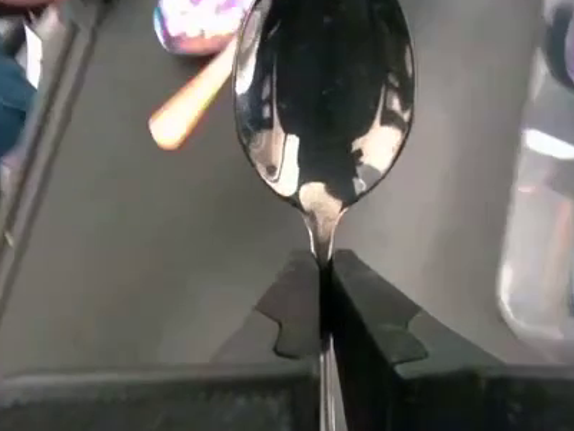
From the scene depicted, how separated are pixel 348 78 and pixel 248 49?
0.02 meters

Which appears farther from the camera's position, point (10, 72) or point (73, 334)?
point (10, 72)

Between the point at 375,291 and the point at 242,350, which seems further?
the point at 375,291

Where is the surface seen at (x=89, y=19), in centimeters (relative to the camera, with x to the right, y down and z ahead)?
(-11.6, -11.5, 26.5)

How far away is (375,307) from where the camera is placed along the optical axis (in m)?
0.08

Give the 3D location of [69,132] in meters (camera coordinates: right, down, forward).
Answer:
(-0.131, -0.050, 0.274)

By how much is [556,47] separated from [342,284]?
26.7 cm

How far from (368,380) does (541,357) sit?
267 mm

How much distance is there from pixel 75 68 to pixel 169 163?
0.259ft

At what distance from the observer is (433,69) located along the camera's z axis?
27.7 centimetres

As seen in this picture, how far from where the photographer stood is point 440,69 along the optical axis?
0.908ft

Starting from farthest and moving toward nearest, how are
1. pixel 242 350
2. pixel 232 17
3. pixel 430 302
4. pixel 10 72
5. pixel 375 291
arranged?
pixel 10 72 > pixel 430 302 > pixel 232 17 > pixel 375 291 > pixel 242 350

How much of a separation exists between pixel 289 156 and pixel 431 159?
0.20 meters

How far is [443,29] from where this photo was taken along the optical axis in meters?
0.28

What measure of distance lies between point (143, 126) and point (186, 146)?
0.03 metres

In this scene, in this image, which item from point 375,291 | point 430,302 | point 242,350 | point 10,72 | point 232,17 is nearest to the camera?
point 242,350

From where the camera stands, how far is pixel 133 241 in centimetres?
28.0

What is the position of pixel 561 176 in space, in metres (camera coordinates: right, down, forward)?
(0.167, -0.024, 0.282)

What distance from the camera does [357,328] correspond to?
3.07 inches

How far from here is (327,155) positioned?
0.324 feet

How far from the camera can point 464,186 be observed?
28.2 centimetres

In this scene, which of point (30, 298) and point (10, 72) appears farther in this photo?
point (10, 72)

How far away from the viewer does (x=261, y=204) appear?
280 millimetres
